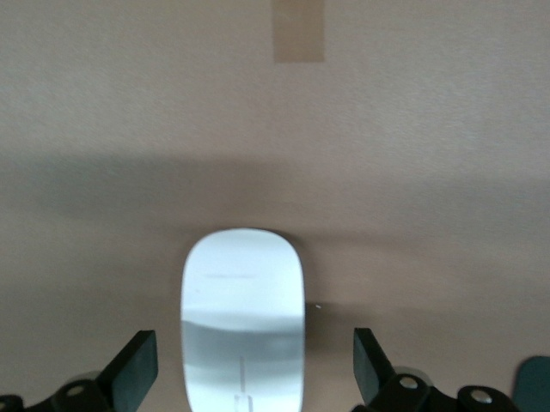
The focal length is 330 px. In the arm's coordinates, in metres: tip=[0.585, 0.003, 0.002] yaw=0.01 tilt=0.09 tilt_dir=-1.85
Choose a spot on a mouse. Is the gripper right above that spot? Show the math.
Mouse: pixel (244, 318)
Going straight down, the gripper lands at: (256, 335)
Error right in the picture ≈ -0.005 m
Error up in the picture ≈ 0.011 m
Picture right, in the arm's axes = (cos(yaw), sin(yaw)) = (cos(0.01), sin(0.01)) = (1.000, 0.010)
Picture up, in the arm's axes = (-sin(yaw), cos(yaw)) = (-0.010, 1.000)
Move = error right × picture right + error up × picture up = -0.005 × (1.000, 0.010) + 0.011 × (-0.010, 1.000) = (-0.005, 0.011) m
New position = tip + move = (0.585, 0.003) + (-0.005, 0.011) = (0.580, 0.014) m
Distance to move = √((-0.005)² + 0.011²) = 0.012 m
Lined up (within 0.02 m)? 0.012 < 0.02, so yes
